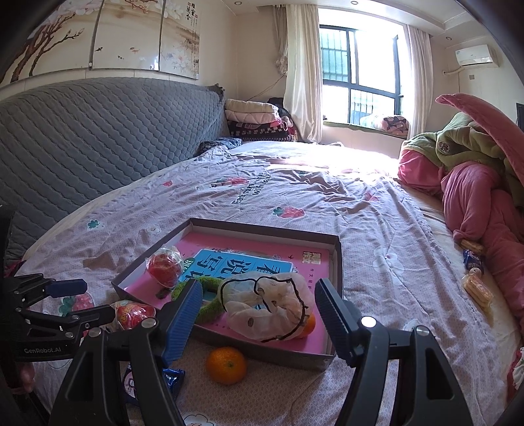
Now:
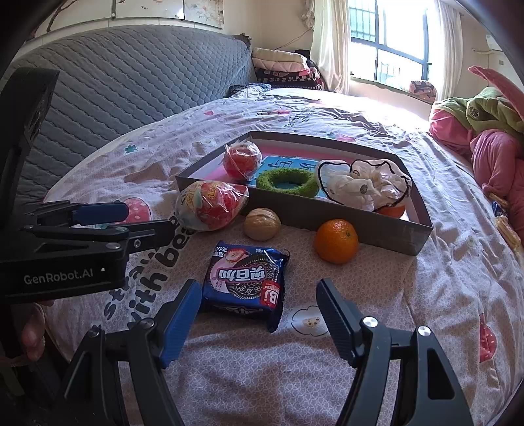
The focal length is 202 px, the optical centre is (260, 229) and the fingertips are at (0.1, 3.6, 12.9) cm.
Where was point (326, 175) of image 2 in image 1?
[227, 296]
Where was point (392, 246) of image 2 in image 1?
[294, 365]
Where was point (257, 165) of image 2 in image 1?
[179, 272]
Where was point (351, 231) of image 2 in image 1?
[236, 361]
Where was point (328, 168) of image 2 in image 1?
[231, 288]
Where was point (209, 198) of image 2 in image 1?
[122, 323]
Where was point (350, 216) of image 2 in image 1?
[241, 344]
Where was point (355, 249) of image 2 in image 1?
[245, 373]
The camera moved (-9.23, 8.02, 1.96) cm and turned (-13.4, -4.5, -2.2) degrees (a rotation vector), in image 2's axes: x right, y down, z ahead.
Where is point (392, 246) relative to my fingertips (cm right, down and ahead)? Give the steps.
Match in image 1: (294, 365)
Lens distortion: too large to triangulate
Depth ~ 17.2 cm
Right of the camera ~ 13.5 cm
Down from the camera ~ 1.8 cm
From the fingertips = (right, down, depth) - fingertips = (13.5, 1.8, 17.2) - (0.1, 3.6, 12.9) = (13.4, -1.8, 4.3) cm
Between the fingers? no
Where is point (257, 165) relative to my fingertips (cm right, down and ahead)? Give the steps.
Match in image 1: (179, 272)
Lens distortion: too large to triangulate
Depth ~ 25.3 cm
Right of the camera ~ -0.3 cm
Down from the camera ~ -8.3 cm
From the fingertips = (right, down, depth) - fingertips = (-0.3, -8.3, 25.3) - (0.1, 3.6, 12.9) = (-0.4, -11.9, 12.4) cm
Between the fingers? no
